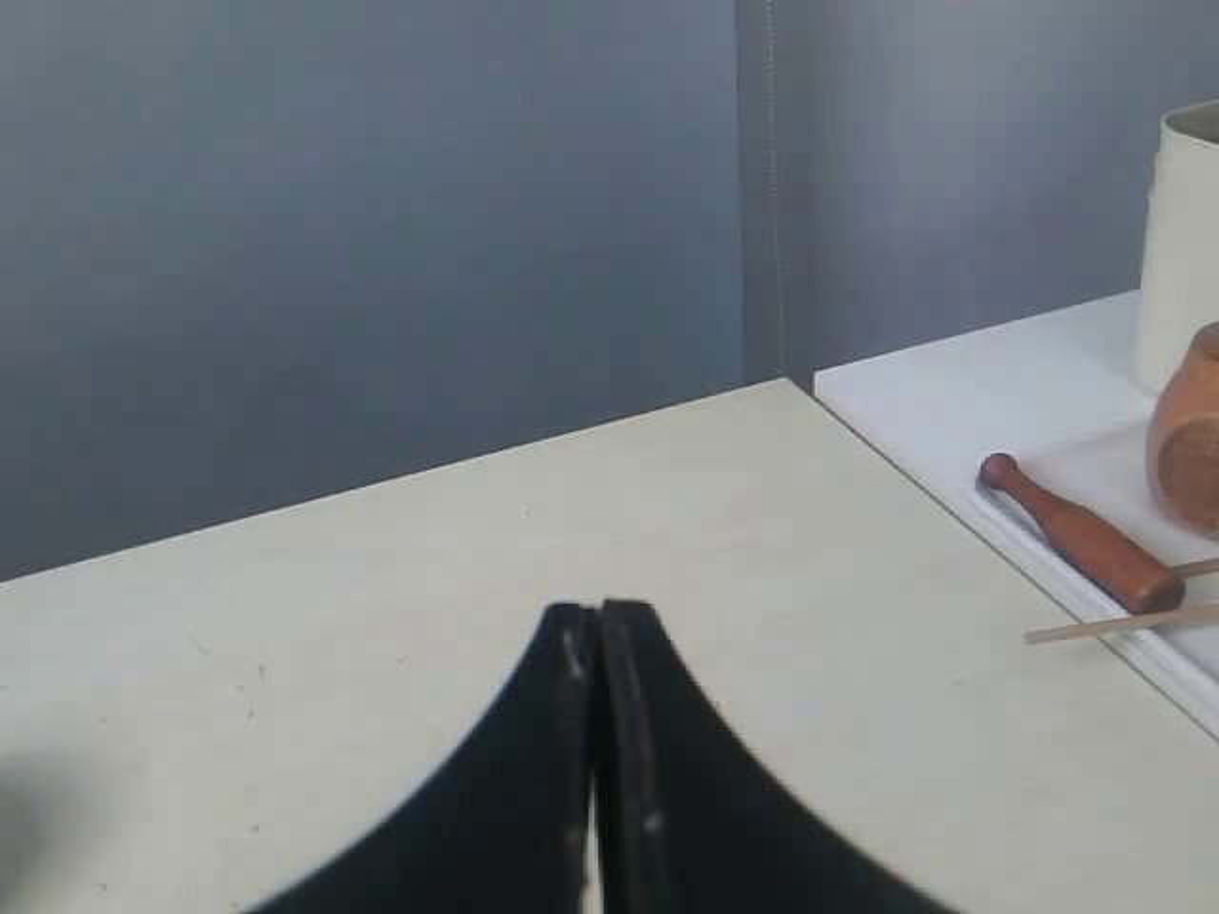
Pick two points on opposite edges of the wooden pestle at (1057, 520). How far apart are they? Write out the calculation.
Physical size ≈ 14.2 cm
Edges: (984, 464), (1171, 607)
Size in pixels = √((1171 − 984)² + (607 − 464)²) = 235 px
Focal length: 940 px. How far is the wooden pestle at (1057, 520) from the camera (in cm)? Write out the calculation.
Depth = focal length × physical size ÷ size in pixels = 940 × 14.2 ÷ 235 = 56.8 cm
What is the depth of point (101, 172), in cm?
81.2
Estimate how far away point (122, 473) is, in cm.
91.8
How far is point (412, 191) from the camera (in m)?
0.902
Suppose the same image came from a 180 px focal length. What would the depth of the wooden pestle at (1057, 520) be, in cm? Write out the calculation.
Depth = focal length × physical size ÷ size in pixels = 180 × 14.2 ÷ 235 = 10.9 cm
